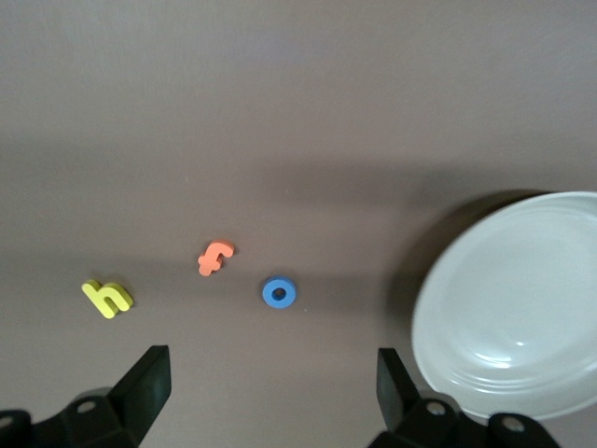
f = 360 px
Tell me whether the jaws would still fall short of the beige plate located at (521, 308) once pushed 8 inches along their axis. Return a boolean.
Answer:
False
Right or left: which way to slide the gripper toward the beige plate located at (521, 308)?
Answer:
Right.
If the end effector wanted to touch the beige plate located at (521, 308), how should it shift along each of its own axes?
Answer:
Right by 7.5 inches / down by 0.8 inches / forward by 4.8 inches.
